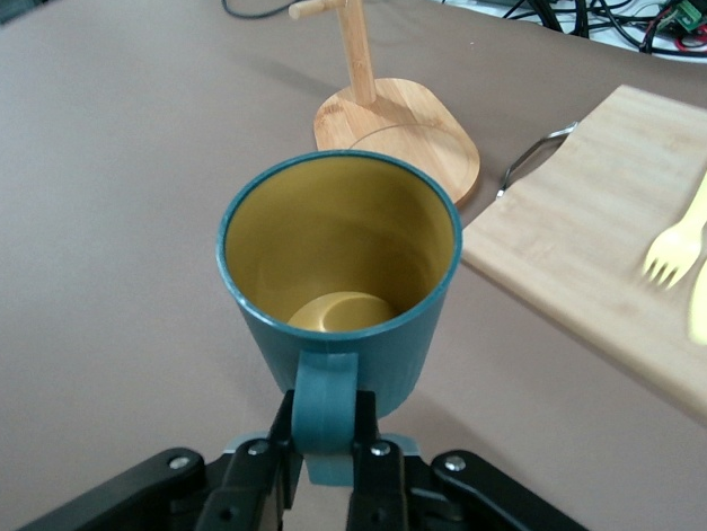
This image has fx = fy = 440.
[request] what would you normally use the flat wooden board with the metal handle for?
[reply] it's normally used for chopping or serving food.
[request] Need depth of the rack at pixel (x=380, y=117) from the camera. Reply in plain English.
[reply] Its depth is about 44.5 cm.
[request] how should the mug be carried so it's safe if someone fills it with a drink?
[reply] keep it upright and steady
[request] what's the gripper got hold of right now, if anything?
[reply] the blue mug's handle
